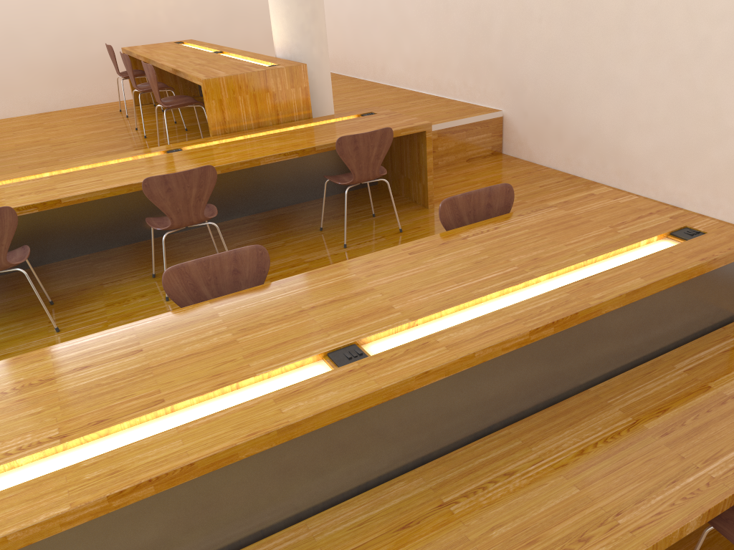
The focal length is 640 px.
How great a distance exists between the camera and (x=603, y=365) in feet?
6.84

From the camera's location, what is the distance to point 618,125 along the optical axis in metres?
4.45

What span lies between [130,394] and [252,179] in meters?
3.06

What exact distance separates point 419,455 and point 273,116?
10.7 ft

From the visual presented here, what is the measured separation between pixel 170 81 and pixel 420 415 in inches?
250

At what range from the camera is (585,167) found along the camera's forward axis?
4.82m

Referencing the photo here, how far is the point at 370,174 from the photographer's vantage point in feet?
12.9

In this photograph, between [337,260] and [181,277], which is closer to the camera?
[181,277]

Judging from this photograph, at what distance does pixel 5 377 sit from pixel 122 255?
244 centimetres

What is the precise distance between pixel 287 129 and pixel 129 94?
3847mm

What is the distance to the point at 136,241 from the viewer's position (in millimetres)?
4317

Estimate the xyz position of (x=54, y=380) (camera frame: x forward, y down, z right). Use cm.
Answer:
(177, 29, -87)

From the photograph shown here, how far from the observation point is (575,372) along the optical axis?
6.63ft

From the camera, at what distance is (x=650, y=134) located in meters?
4.24

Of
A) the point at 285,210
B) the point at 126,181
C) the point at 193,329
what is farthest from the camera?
the point at 285,210

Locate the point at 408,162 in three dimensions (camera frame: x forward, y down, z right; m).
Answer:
(4.58, -0.81, 0.30)

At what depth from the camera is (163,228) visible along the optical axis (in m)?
3.39

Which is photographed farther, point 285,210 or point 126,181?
point 285,210

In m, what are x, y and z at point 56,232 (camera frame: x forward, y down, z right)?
(4.05, -0.27, -1.98)

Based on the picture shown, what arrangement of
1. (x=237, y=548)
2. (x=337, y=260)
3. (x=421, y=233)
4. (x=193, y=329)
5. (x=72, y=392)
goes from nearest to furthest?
(x=237, y=548) → (x=72, y=392) → (x=193, y=329) → (x=337, y=260) → (x=421, y=233)

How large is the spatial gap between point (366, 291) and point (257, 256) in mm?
466

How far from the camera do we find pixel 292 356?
179 cm

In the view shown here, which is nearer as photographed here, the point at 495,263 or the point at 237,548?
the point at 237,548
